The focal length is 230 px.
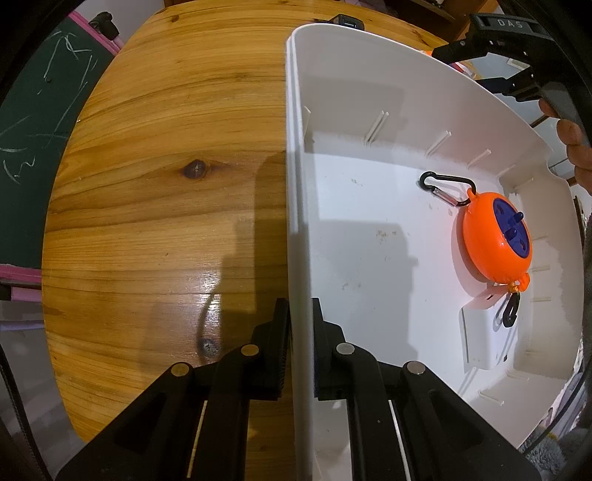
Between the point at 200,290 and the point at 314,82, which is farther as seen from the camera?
the point at 200,290

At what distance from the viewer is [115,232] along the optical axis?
4.75 inches

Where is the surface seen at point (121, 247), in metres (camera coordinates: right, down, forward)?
(-0.117, -0.001, 0.120)

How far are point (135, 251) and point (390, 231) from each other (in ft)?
0.559

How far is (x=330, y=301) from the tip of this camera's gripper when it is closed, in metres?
0.021

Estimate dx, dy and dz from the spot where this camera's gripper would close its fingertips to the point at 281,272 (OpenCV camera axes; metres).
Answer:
(-0.008, -0.020, 0.002)

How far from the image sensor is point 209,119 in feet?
0.472

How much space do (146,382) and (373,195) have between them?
0.202 m

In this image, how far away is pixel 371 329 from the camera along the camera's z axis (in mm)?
132

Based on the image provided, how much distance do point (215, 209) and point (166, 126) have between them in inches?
3.45

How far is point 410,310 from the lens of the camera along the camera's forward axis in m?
0.137

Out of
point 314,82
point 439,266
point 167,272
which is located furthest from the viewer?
point 439,266

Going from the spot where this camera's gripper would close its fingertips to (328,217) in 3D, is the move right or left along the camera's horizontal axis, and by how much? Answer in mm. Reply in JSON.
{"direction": "right", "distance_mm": 20}

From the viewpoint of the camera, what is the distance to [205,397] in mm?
61

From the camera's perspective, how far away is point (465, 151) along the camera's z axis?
13.2 cm

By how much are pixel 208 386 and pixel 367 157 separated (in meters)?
0.164

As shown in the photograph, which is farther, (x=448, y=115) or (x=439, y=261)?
(x=439, y=261)

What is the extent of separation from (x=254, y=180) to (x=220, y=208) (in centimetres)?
2.8

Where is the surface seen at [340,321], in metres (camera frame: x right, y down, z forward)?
(0.027, 0.044, 0.131)

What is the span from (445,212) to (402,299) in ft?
0.272

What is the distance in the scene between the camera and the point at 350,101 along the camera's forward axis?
108mm

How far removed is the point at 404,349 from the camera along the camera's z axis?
132 mm

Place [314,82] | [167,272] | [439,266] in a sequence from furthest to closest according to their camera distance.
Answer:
[439,266], [167,272], [314,82]

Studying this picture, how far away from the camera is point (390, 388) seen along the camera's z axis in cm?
6.3

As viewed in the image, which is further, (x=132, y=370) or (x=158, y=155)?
(x=158, y=155)

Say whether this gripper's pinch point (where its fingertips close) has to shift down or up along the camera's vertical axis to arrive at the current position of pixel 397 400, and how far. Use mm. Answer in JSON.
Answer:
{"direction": "down", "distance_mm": 17}

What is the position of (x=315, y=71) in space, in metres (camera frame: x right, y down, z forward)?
(0.010, -0.086, 0.087)
